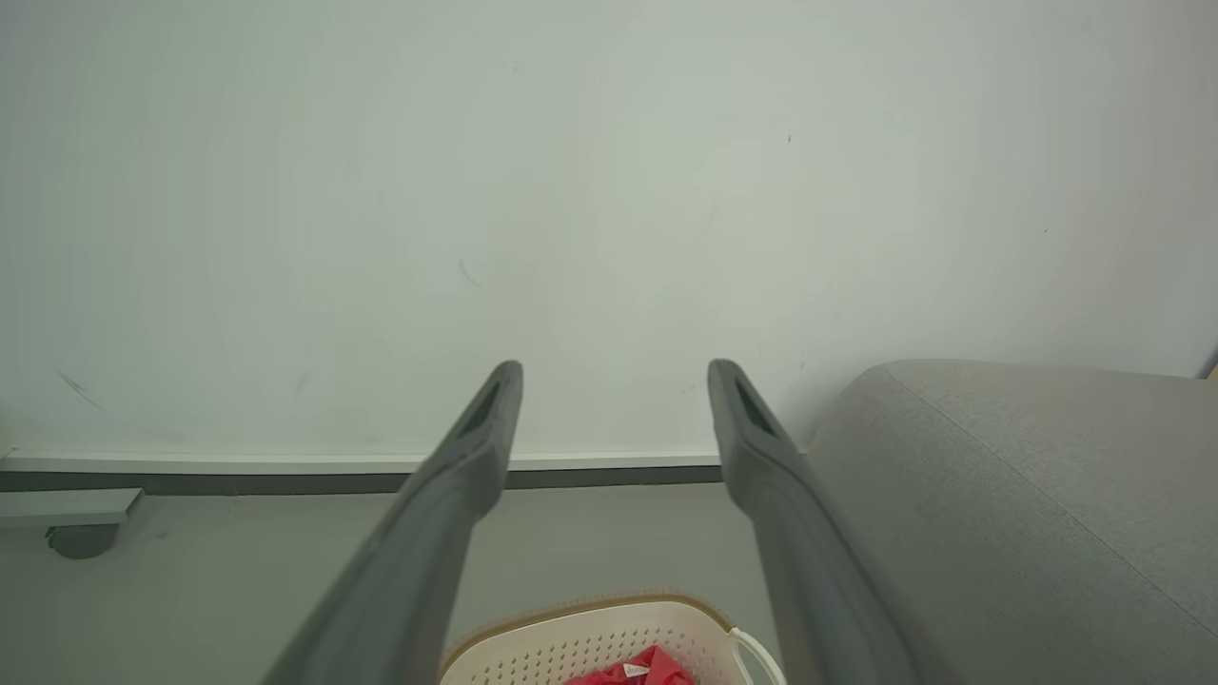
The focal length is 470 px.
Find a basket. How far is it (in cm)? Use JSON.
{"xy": [539, 650], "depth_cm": 43.6}
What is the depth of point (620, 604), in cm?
45.6
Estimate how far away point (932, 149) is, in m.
0.635
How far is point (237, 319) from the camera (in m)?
0.521
